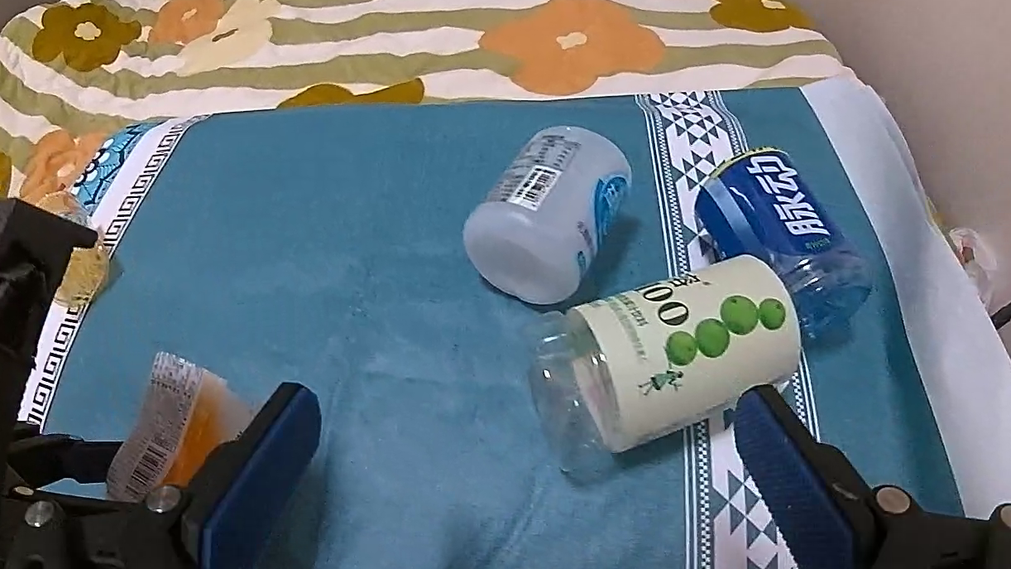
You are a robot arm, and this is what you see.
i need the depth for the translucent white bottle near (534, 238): 0.22 m.
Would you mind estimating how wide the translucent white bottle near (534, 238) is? 0.05 m.
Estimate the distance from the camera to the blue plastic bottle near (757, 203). 0.22 m.
